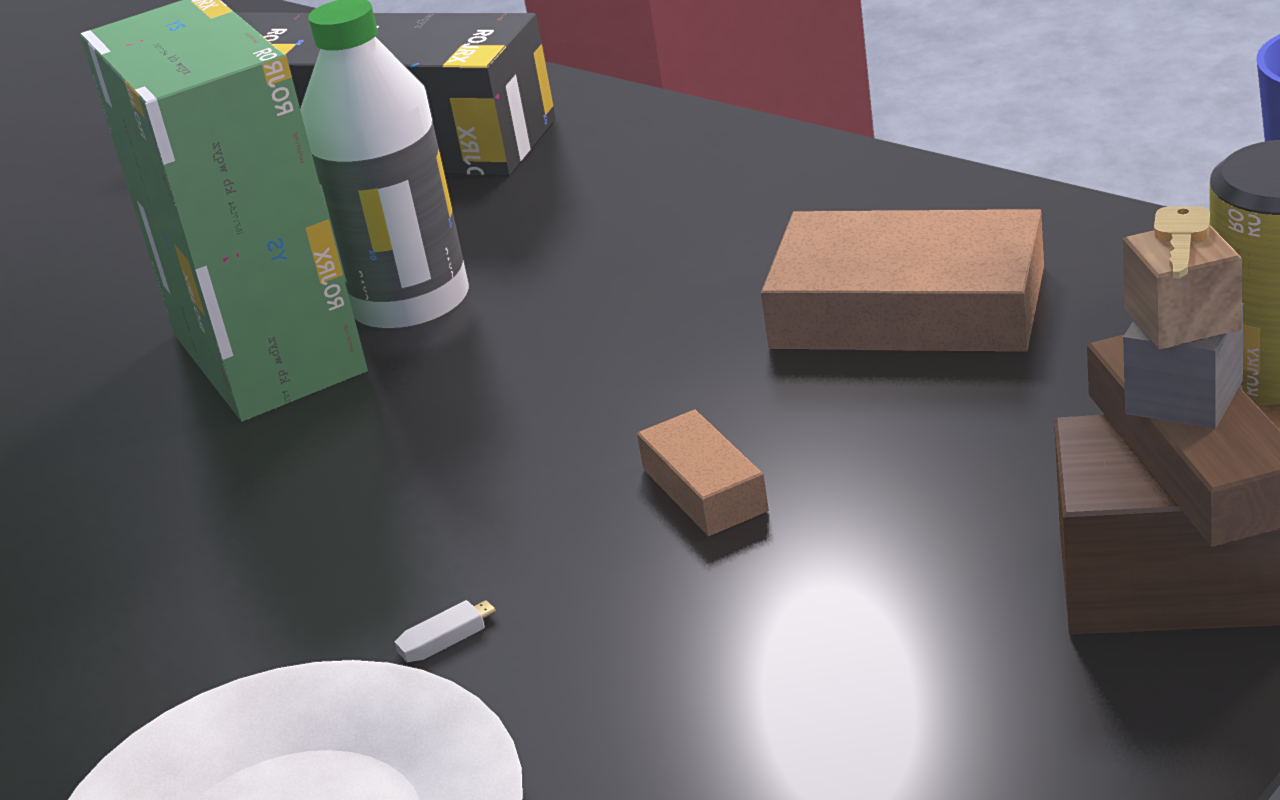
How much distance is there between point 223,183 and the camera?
93.1 cm

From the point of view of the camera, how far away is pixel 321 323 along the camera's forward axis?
0.98 m

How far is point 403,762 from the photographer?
2.502ft

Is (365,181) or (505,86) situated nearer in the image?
(365,181)

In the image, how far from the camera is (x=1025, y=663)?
30.15 inches

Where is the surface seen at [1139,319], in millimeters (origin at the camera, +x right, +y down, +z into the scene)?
(173, -28, 729)

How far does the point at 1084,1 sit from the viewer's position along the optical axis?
3400 millimetres

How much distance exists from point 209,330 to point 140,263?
0.19 meters

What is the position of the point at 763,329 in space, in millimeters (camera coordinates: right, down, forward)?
(58, -33, 987)

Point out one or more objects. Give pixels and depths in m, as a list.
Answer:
- key (1181, 232): 0.716 m
- bottle (380, 174): 0.995 m

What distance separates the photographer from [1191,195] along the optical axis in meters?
2.82

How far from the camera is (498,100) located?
1.14 metres

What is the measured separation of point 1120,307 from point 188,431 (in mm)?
435

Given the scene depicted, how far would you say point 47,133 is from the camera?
1.31 m

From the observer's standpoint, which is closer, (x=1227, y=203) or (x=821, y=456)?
(x=1227, y=203)

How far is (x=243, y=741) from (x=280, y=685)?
0.03m

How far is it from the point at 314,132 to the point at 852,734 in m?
0.41
